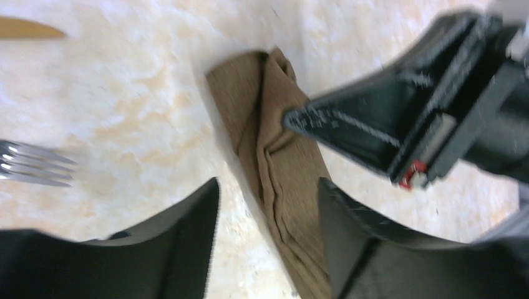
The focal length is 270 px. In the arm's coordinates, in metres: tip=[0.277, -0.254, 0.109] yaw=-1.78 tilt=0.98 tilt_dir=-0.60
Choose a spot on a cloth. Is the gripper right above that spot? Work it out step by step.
Cloth: pixel (256, 91)
Where the gripper would land: (214, 172)
Error right in the picture ≈ 0.027 m
Error up in the picture ≈ 0.067 m
Picture right, in the arm's axes = (cos(yaw), sin(yaw)) = (cos(-1.78), sin(-1.78)) = (-0.208, -0.978)
Picture up, in the arm's axes = (-sin(yaw), cos(yaw)) = (0.978, -0.208)
Move = error right × picture right + error up × picture up = 0.027 × (-0.208, -0.978) + 0.067 × (0.978, -0.208) = (0.060, -0.040) m
Goal = tip + move = (0.277, -0.254) + (0.060, -0.040) = (0.337, -0.294) m
Distance to move = √(0.060² + (-0.040)²) = 0.072 m
Lined up (within 0.02 m)? 0.072 ≥ 0.02, so no
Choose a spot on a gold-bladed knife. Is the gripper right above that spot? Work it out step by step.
Gold-bladed knife: pixel (17, 28)
Where the gripper would land: (214, 172)
Error right in the picture ≈ -0.127 m
Error up in the picture ≈ 0.094 m
Picture right, in the arm's axes = (cos(yaw), sin(yaw)) = (cos(-1.78), sin(-1.78)) = (-0.208, -0.978)
Picture up, in the arm's axes = (-sin(yaw), cos(yaw)) = (0.978, -0.208)
Move = error right × picture right + error up × picture up = -0.127 × (-0.208, -0.978) + 0.094 × (0.978, -0.208) = (0.118, 0.105) m
Goal = tip + move = (0.277, -0.254) + (0.118, 0.105) = (0.395, -0.149) m
Distance to move = √(0.118² + 0.105²) = 0.158 m
Lined up (within 0.02 m)? 0.158 ≥ 0.02, so no
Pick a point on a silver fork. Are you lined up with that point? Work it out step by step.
Silver fork: pixel (30, 165)
Where the gripper would land: (214, 172)
Error right in the picture ≈ -0.122 m
Error up in the picture ≈ 0.009 m
Picture right, in the arm's axes = (cos(yaw), sin(yaw)) = (cos(-1.78), sin(-1.78)) = (-0.208, -0.978)
Picture up, in the arm's axes = (-sin(yaw), cos(yaw)) = (0.978, -0.208)
Move = error right × picture right + error up × picture up = -0.122 × (-0.208, -0.978) + 0.009 × (0.978, -0.208) = (0.034, 0.117) m
Goal = tip + move = (0.277, -0.254) + (0.034, 0.117) = (0.311, -0.137) m
Distance to move = √(0.034² + 0.117²) = 0.122 m
Lined up (within 0.02 m)? 0.122 ≥ 0.02, so no
